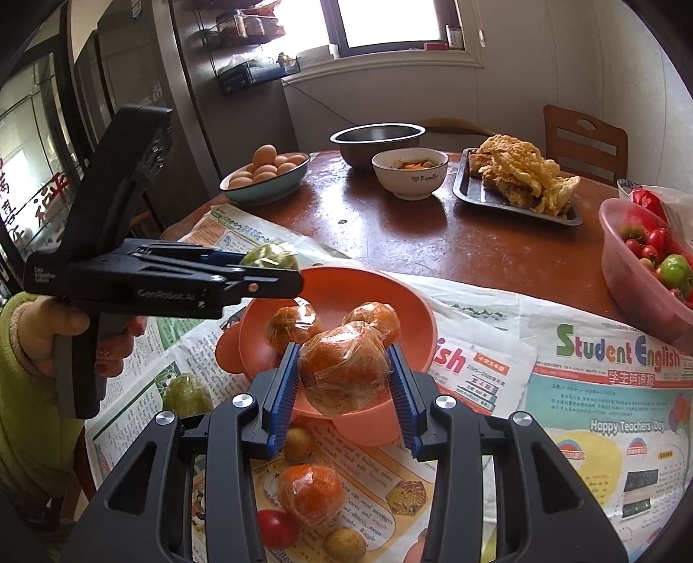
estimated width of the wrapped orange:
35 mm
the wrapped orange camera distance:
96 mm
